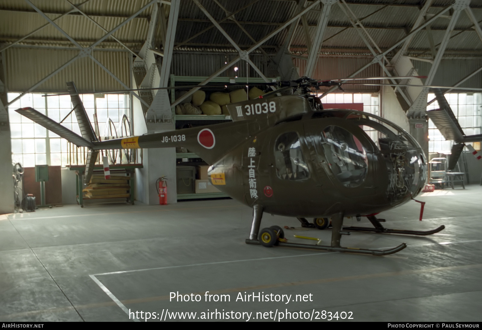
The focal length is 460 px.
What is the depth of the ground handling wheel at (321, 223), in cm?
974.2
